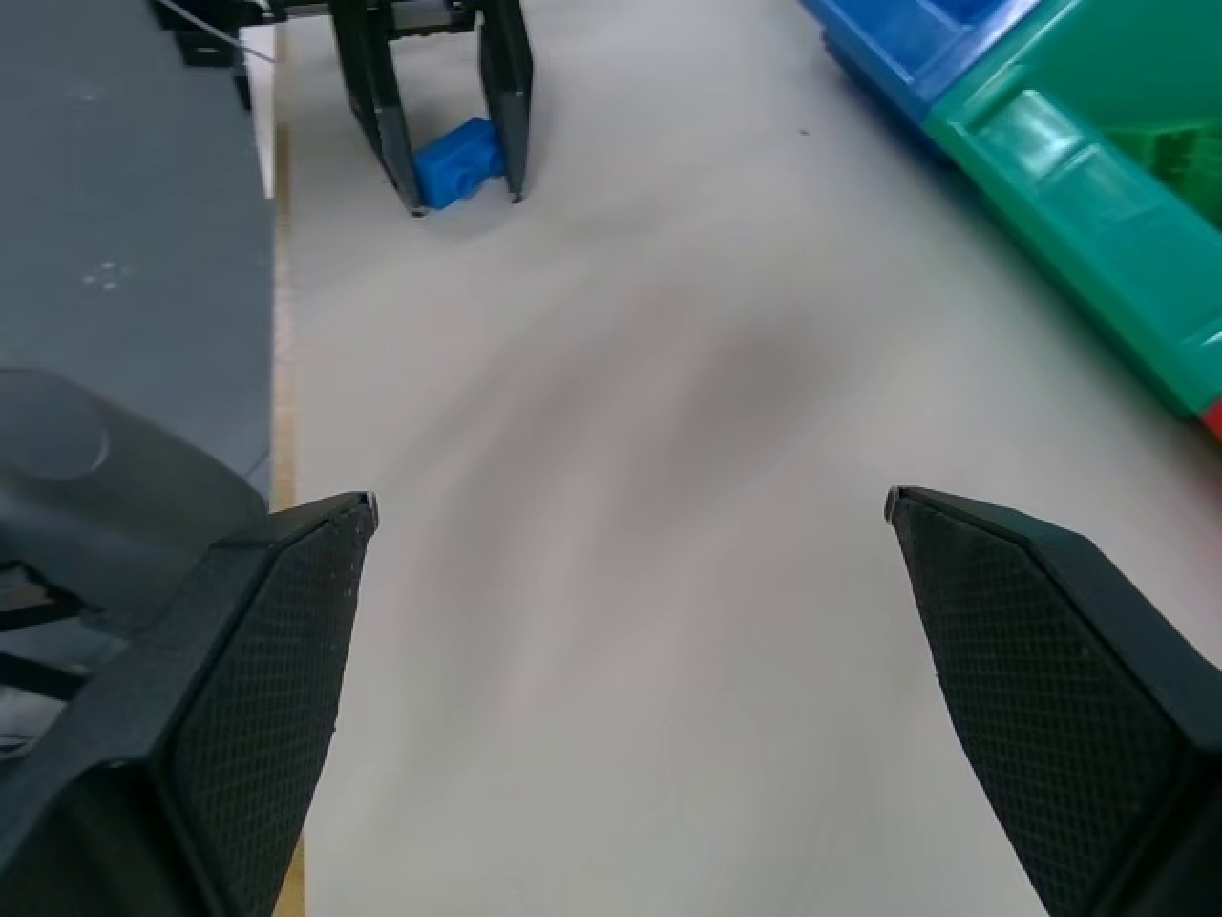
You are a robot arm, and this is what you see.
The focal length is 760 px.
What's the grasp width for the blue block @ 461,161? Use centimeters. Round it.
2 centimetres
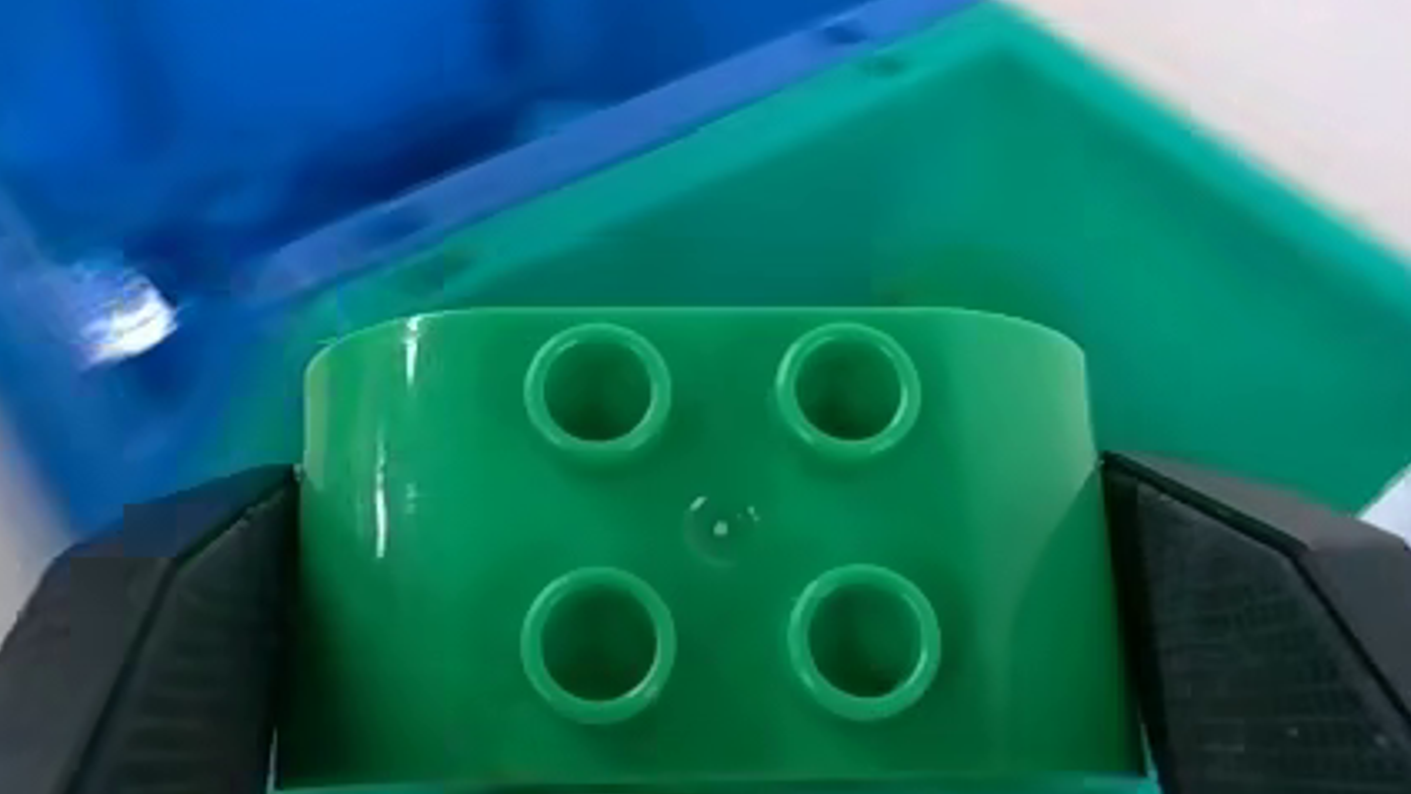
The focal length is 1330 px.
What's the grasp width for the green block @ 652,545? Use centimeters. Round it.
3 centimetres
